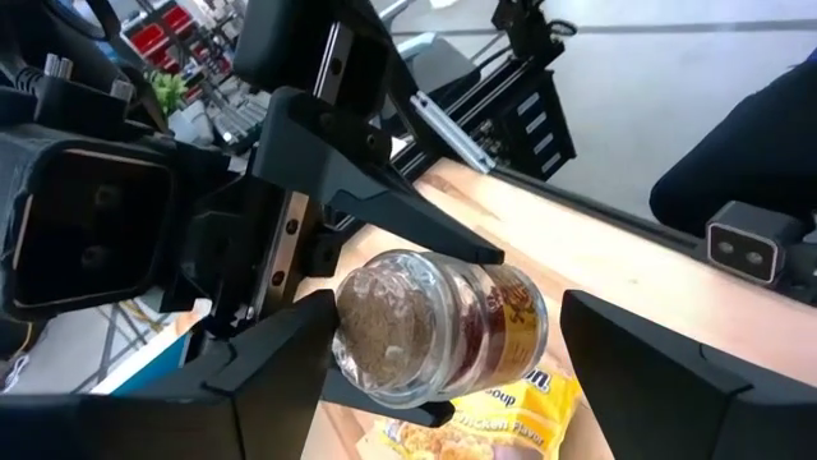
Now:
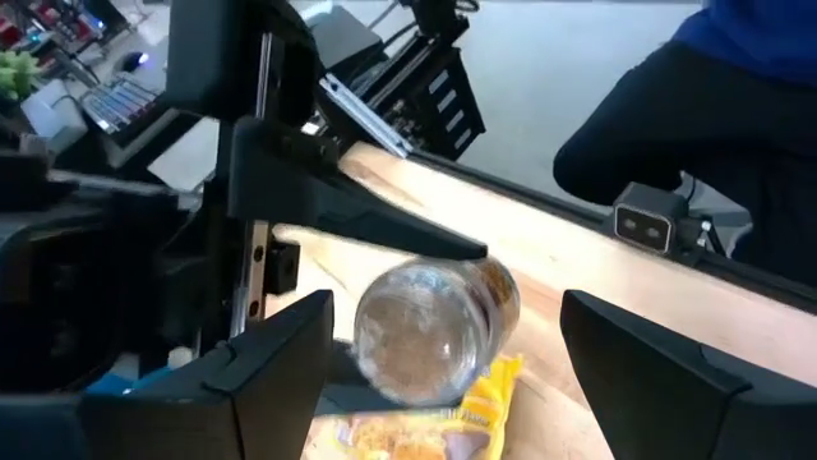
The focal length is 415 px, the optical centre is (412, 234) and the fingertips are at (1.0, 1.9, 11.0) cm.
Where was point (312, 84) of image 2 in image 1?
[381, 80]
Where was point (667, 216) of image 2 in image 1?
[772, 238]
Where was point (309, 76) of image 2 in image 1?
[379, 70]
